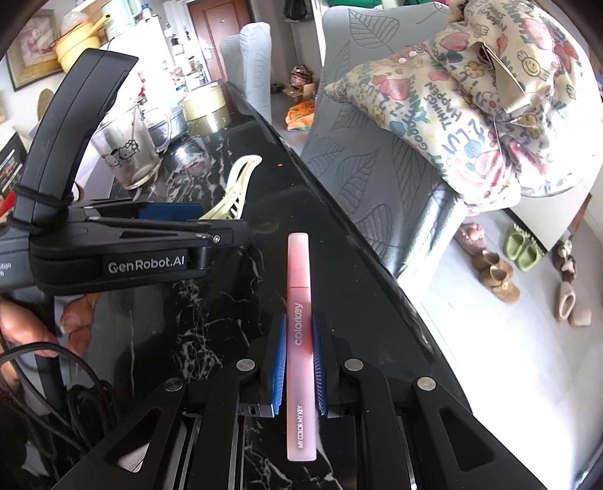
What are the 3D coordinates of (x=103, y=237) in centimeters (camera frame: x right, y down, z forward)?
(-7.4, -0.4, 6.6)

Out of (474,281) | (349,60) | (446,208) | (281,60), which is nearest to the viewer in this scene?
(446,208)

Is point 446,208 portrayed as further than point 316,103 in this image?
No

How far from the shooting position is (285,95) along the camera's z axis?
7.690ft

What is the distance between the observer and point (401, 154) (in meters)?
0.285

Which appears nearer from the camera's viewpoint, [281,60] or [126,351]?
[126,351]

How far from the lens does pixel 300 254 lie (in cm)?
14.4

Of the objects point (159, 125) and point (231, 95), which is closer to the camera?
point (159, 125)

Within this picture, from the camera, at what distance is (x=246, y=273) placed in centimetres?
15.9

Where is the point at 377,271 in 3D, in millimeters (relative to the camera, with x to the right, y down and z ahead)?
(49, 16, 146)

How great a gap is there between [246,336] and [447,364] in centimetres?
11.9

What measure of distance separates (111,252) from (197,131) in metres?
0.391

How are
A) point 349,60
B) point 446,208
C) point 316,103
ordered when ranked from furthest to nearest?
point 316,103 → point 349,60 → point 446,208

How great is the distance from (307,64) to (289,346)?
2.615 meters

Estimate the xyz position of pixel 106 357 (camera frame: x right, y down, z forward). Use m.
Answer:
(-0.157, 0.088, 0.126)

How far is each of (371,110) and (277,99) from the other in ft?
8.639

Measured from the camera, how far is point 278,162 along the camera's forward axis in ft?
0.797

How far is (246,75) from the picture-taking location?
0.491 metres

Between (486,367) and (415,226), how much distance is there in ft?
2.705

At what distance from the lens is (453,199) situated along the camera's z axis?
0.743 feet

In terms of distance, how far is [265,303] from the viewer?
0.466ft

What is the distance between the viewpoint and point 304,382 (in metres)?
0.097

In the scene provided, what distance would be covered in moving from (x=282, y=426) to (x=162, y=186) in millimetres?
291
